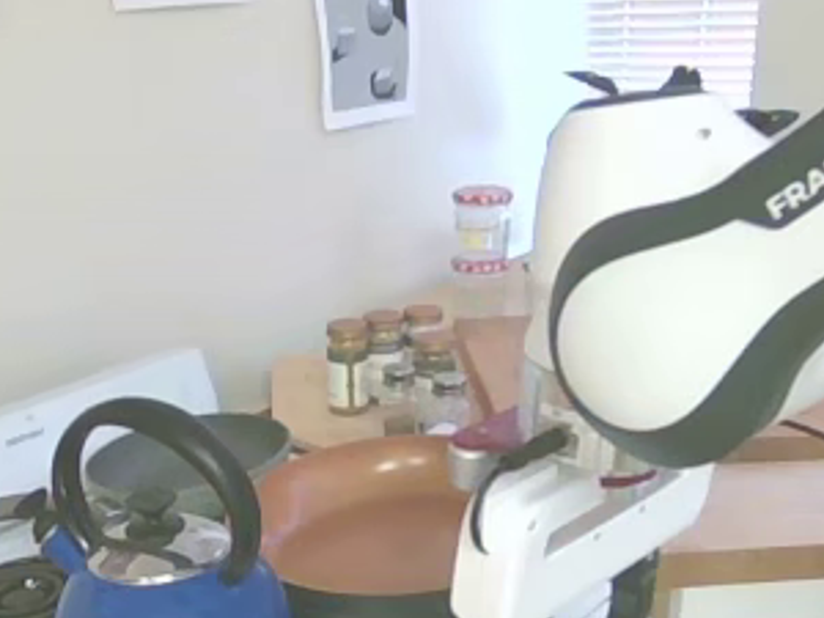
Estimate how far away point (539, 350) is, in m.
0.535
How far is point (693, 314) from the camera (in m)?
0.375
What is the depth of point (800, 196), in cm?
34.8
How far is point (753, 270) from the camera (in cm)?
36.2
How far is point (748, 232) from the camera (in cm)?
36.2
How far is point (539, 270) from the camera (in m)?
0.523
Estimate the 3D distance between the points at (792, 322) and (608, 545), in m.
0.233
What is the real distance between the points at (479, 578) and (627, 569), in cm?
14.8
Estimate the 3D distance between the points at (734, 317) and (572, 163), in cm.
15.2
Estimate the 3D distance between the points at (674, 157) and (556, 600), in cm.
22.2
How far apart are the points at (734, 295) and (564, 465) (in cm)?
18.4
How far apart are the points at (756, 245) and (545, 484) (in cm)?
18.3
